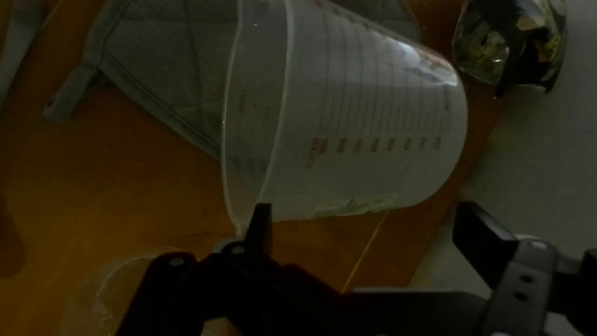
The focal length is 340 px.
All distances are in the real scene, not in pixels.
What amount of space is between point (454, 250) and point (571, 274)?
30.1 centimetres

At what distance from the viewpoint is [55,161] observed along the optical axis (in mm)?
209

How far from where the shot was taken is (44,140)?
8.05 inches

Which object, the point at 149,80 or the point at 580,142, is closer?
the point at 149,80

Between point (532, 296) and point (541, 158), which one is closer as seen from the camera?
point (532, 296)

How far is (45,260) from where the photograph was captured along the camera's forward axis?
8.52 inches

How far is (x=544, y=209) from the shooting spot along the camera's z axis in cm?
37.0

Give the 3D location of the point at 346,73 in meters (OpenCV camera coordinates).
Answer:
(0.022, -0.046, 0.162)

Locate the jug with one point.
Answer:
(373, 107)

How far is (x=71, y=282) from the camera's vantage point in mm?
225

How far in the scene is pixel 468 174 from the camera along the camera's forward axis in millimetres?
405

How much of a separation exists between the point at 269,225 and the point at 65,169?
0.152m

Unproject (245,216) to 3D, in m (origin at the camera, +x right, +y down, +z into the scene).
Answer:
(-0.034, 0.028, 0.208)

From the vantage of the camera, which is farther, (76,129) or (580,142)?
(580,142)

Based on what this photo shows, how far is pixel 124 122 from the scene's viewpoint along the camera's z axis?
22.3cm

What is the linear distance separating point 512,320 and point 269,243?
8.9cm

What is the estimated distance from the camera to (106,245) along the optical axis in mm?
231

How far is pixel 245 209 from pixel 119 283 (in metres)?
0.110
